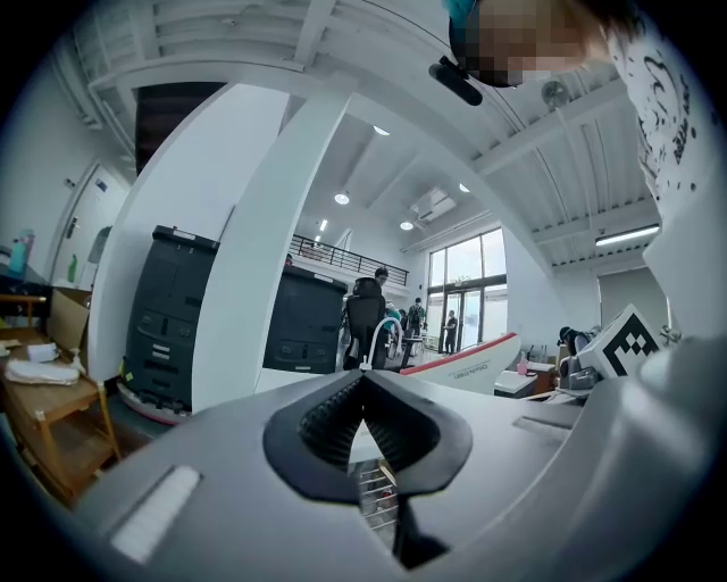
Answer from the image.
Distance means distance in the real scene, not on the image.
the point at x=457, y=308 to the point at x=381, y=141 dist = 586 cm
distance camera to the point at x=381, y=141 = 389 cm
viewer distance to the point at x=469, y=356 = 17 cm
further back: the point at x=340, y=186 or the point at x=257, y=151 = the point at x=340, y=186
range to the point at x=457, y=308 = 564 cm
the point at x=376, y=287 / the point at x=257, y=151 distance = 219 cm
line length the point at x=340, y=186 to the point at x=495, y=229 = 568 cm
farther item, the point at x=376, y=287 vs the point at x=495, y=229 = the point at x=495, y=229
